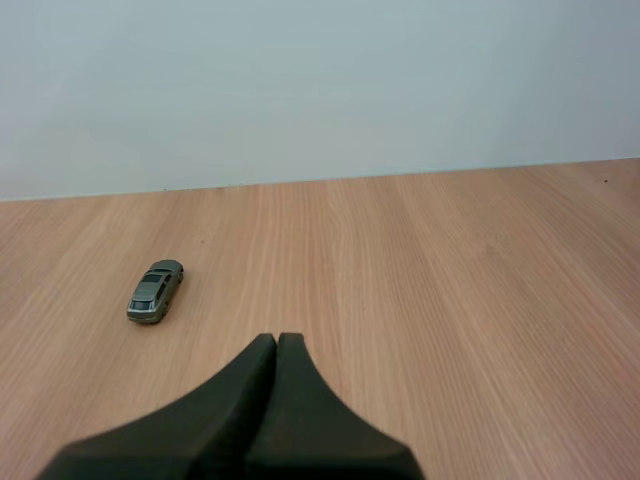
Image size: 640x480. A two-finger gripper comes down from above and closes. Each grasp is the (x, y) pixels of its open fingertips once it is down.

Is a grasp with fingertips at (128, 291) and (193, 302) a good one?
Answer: Yes

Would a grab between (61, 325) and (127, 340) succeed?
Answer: No

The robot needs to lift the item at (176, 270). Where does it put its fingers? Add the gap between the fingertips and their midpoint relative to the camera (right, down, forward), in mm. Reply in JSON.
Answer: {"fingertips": [[121, 293], [201, 290]], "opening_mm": 68, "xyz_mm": [-134, 40, 322]}

